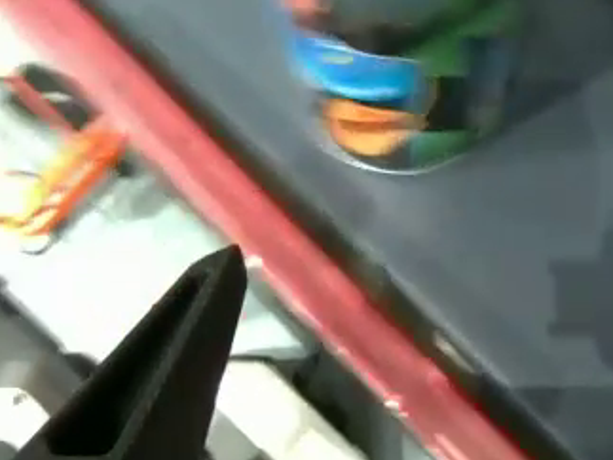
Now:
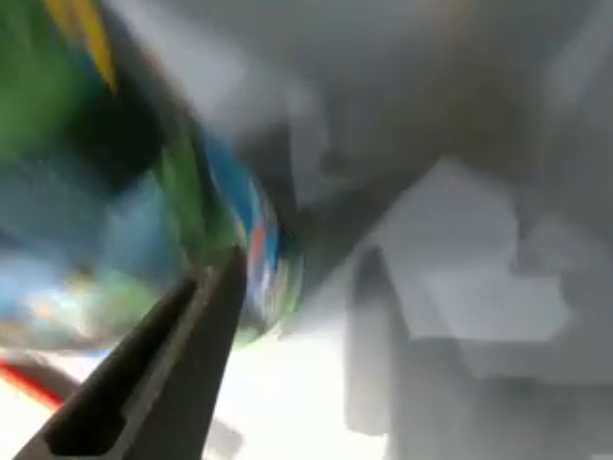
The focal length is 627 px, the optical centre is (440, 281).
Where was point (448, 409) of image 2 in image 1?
[560, 231]
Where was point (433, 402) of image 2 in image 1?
[547, 221]
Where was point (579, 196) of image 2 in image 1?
out of view
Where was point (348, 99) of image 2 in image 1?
out of view
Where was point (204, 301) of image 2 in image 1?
on the gripper
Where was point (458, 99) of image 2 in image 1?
out of view
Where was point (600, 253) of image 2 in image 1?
out of view
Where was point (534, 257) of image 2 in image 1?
out of view
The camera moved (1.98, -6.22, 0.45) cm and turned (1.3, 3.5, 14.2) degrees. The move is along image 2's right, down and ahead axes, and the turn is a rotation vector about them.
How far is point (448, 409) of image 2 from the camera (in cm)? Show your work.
In image 1: (560, 231)
Lens distortion: small
Corrected for the turn = (560, 231) rotated by (-1.3, -3.5, -14.2) degrees = (507, 223)
Parallax in y = 223 − 409 = -186 px
Pixels from centre = 223 − 281 = -58 px
Depth = (focal length × move down − pixels from centre × move ahead) ÷ parallax = (627 × (-6.22) − (-58) × 0.45) ÷ (-186) = (-3899.94 − (-26.1)) ÷ (-186) = -3873.84 ÷ (-186) = 20.8 cm
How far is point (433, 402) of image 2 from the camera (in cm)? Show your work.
In image 1: (547, 221)
Lens distortion: small
Corrected for the turn = (547, 221) rotated by (-1.3, -3.5, -14.2) degrees = (492, 216)
Parallax in y = 216 − 402 = -186 px
Pixels from centre = 216 − 281 = -65 px
Depth = (focal length × move down − pixels from centre × move ahead) ÷ parallax = (627 × (-6.22) − (-65) × 0.45) ÷ (-186) = (-3899.94 − (-29.25)) ÷ (-186) = -3870.69 ÷ (-186) = 20.8 cm
